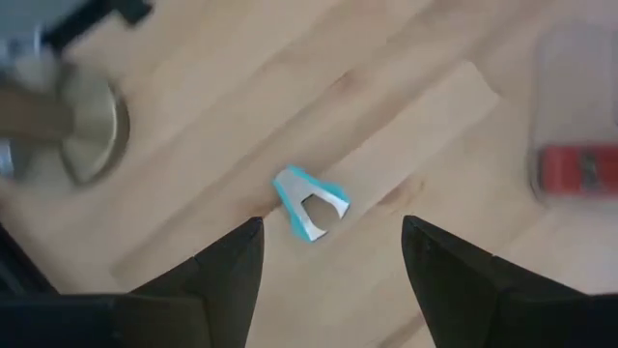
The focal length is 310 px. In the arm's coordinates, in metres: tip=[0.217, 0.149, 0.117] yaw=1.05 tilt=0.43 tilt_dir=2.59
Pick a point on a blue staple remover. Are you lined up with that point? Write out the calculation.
Blue staple remover: pixel (298, 188)
Where the gripper would land: (317, 212)
Offset right in the picture ~ -0.014 m
Offset up in the picture ~ 0.018 m
Picture right, in the arm's axes = (cos(yaw), sin(yaw)) = (cos(1.05), sin(1.05)) = (0.498, 0.867)
Picture up, in the arm's axes = (-sin(yaw), cos(yaw)) = (-0.867, 0.498)
Move = offset right * picture right + offset up * picture up = -0.014 * (0.498, 0.867) + 0.018 * (-0.867, 0.498) = (-0.023, -0.003) m
New position = tip + move = (0.217, 0.149) + (-0.023, -0.003) = (0.194, 0.146) m
Length of the move = sqrt((-0.023)**2 + (-0.003)**2) = 0.023 m
Lined up (within 0.02 m)? 0.023 >= 0.02, so no
